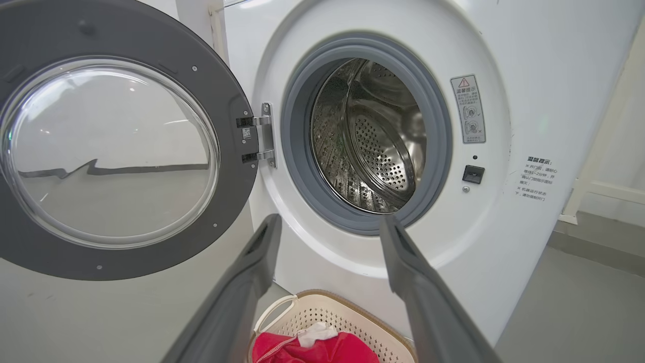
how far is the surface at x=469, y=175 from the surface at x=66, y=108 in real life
Approx. 54.5cm
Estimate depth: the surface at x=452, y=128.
Approx. 31.4cm
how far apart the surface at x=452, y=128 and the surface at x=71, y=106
Approx. 50.9cm
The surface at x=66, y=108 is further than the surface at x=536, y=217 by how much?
Approx. 4.9cm
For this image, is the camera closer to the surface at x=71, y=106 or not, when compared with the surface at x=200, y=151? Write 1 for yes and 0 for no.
1
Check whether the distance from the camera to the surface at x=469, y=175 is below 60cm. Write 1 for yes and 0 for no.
1
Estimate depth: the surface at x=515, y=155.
Approx. 26.4cm
